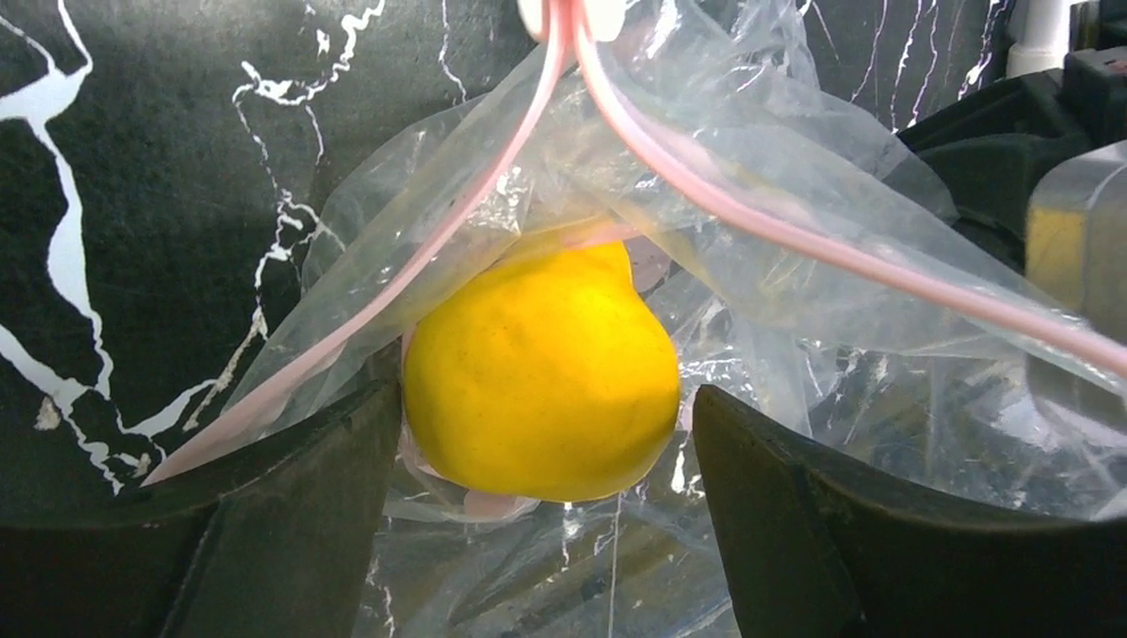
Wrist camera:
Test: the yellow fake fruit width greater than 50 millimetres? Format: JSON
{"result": true}
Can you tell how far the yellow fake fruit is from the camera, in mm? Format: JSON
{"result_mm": 134}
